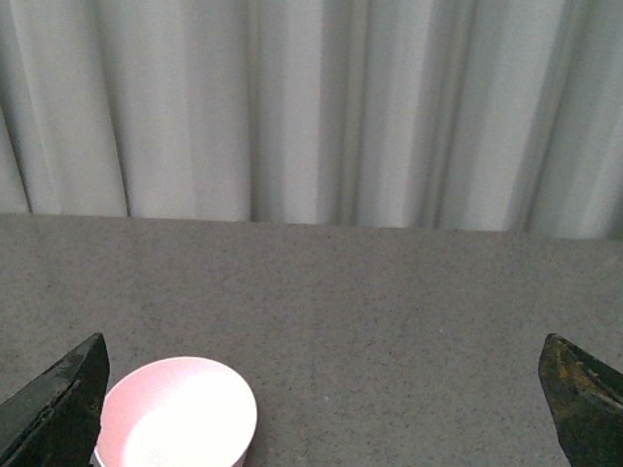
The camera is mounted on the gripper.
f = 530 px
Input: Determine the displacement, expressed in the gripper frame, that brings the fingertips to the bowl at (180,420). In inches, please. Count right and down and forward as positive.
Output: [-3.3, +11.4, +8.9]
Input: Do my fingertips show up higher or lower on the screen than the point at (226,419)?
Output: higher
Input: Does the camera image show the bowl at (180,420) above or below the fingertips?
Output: below
